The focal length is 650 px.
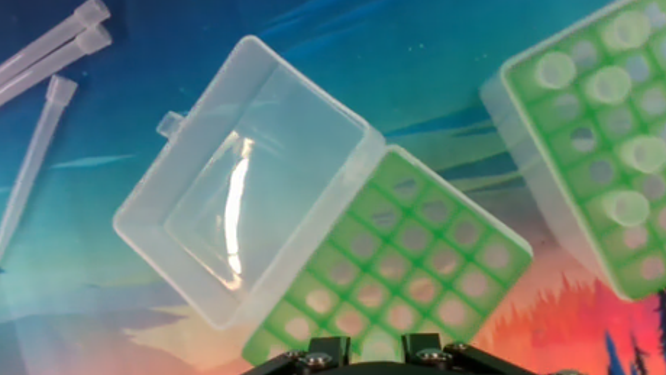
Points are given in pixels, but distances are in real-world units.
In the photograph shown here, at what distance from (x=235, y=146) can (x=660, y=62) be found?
0.879 ft

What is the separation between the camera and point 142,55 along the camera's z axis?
0.445m

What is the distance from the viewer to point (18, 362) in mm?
471

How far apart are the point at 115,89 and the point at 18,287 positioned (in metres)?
0.152

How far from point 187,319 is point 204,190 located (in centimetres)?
9.0

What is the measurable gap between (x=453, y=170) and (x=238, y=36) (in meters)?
0.168

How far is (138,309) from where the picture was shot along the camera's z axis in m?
0.461

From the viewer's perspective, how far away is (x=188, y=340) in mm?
459

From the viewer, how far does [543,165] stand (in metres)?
0.306

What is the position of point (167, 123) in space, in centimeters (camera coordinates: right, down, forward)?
(-11.1, -4.3, 44.7)

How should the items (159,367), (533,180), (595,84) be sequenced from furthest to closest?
(159,367), (533,180), (595,84)

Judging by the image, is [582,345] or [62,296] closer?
[582,345]

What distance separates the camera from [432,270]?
0.996 feet

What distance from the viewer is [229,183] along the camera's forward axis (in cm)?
44.6

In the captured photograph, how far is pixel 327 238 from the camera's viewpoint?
307mm

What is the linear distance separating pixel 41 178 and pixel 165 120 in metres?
0.094

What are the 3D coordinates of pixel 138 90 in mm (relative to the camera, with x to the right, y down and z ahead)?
(-130, -65, 447)

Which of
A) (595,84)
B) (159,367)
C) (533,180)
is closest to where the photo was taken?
(595,84)

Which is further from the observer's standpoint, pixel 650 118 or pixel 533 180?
pixel 533 180

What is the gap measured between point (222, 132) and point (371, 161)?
0.167m

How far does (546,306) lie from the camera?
43.4cm

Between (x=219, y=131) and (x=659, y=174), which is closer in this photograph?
(x=659, y=174)

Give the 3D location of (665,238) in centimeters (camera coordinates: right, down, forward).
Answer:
(15.2, 2.3, 29.1)
